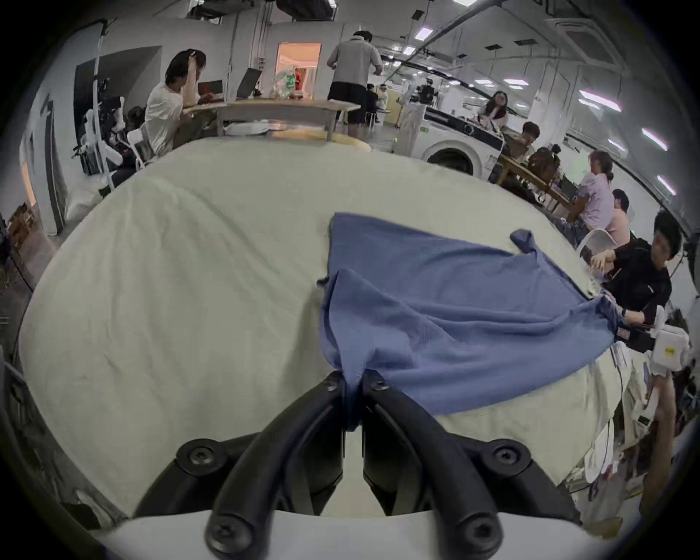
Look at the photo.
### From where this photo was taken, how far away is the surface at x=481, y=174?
110.9 centimetres, roughly.

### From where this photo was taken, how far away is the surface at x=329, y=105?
70.6 centimetres, roughly.

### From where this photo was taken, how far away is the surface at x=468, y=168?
111.6 centimetres, roughly.

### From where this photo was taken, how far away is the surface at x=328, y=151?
64.2 centimetres, roughly.

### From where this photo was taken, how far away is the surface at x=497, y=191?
80.6 centimetres, roughly.

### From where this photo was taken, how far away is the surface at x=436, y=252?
28.6 centimetres, roughly.

